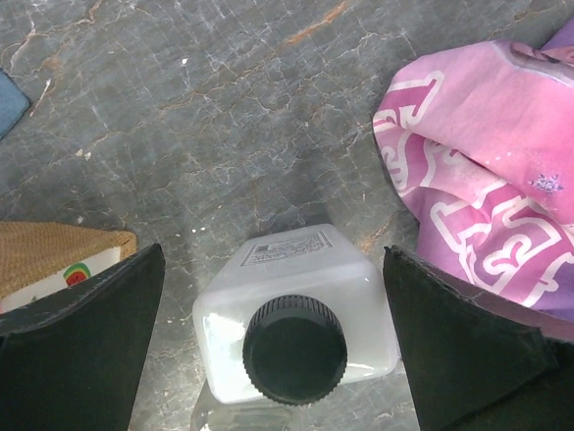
(1) Give the depth of the white dark-capped bottle at pixel 296,317 relative to the camera. Roughly is fine. Answer in a sentence.
Solution: The depth of the white dark-capped bottle at pixel 296,317 is 124 millimetres.
(2) How far away from the viewer does point 203,189 sit? Roughly is fine. Answer in a sentence.
Solution: In this image, the depth of point 203,189 is roughly 302 millimetres.
(3) Which one is farther, camera-wise: point 447,324 or point 273,422? Answer in a sentence.
Solution: Ranking point 447,324 and point 273,422 by depth, the farther comes out as point 273,422.
(4) I need to know if point 562,304 is closer than 300 millimetres to the camera.
Solution: yes
(5) Depth reading at point 262,406? Roughly is fine. Answer in a sentence.
Solution: Judging by eye, point 262,406 is 149 millimetres from the camera.
(6) If you measured from the camera, would point 498,185 or point 405,378 be closer? Answer in a sentence.
Solution: The nearer to the camera, of point 498,185 and point 405,378, is point 498,185.
